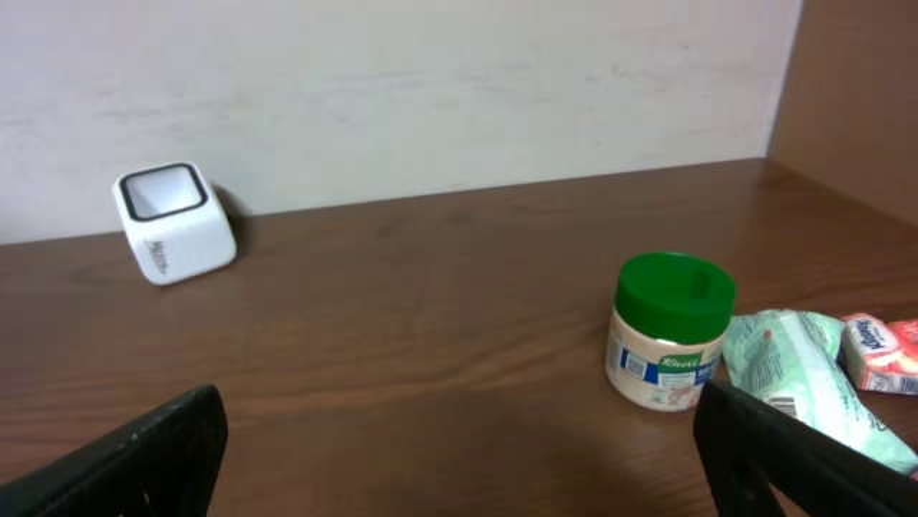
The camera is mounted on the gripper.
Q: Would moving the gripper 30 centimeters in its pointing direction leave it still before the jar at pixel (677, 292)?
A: nope
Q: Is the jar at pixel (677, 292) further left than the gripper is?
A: nope
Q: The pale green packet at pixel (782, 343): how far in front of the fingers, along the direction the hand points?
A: 17.2 centimeters
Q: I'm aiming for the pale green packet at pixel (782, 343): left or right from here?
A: right
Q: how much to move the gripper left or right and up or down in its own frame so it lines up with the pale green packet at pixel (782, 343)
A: right: 20.6 centimeters / down: 10.0 centimeters
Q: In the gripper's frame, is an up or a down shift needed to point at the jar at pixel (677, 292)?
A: down
